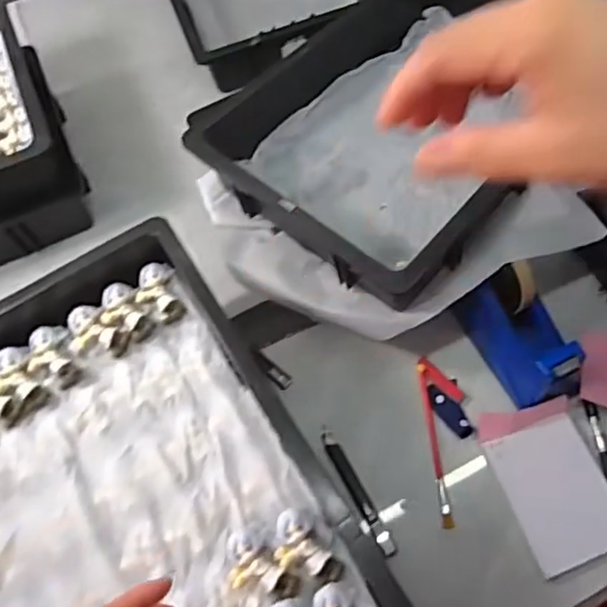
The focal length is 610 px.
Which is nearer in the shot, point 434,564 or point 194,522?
point 194,522

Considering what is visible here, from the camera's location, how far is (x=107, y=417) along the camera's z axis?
23.43 inches

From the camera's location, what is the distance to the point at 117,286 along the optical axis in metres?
0.618

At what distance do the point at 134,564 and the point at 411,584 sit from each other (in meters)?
0.249

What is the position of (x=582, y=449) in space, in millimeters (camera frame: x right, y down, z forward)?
(281, 143, 604)

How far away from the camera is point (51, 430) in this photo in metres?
0.602

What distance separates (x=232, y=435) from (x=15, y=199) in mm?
401

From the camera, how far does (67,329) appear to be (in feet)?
2.044

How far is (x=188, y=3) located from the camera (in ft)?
3.135

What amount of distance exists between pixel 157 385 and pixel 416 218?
30.9 centimetres

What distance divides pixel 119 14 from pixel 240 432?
0.815 m

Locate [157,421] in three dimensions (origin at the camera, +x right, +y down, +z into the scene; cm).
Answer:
(-13.0, 10.4, 58.7)

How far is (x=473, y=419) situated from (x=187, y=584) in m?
0.307

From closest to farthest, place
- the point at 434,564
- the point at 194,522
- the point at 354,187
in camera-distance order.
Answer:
the point at 194,522 → the point at 434,564 → the point at 354,187

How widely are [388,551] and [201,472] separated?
0.199 metres

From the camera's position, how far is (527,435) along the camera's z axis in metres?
0.620

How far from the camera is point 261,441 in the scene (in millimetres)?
547

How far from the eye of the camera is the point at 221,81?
2.801ft

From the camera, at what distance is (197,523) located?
1.767ft

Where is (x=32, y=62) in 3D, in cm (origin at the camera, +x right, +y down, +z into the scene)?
(-37.1, -33.7, 83.9)

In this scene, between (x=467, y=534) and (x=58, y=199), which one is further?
(x=58, y=199)

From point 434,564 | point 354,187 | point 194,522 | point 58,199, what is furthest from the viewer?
point 58,199
